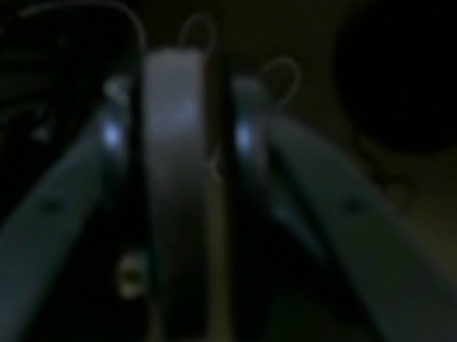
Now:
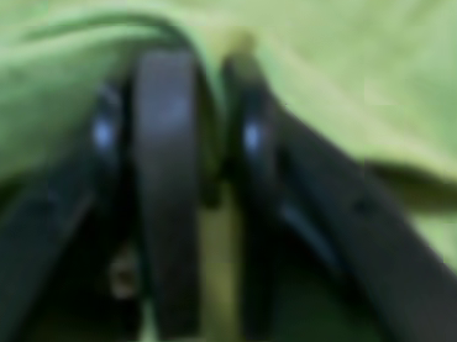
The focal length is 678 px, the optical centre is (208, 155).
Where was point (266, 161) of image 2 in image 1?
on the gripper
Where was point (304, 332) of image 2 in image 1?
on the gripper
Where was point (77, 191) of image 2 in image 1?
on the gripper
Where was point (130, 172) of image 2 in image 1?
on the gripper
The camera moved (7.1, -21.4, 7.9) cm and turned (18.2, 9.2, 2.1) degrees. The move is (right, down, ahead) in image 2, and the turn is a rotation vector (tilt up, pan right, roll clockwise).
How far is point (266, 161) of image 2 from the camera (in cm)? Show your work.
In image 1: it moves with the camera, so can't triangulate
Depth ~ 9.3 cm
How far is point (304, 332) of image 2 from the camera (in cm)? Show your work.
In image 1: it moves with the camera, so can't triangulate
Depth ~ 8.8 cm
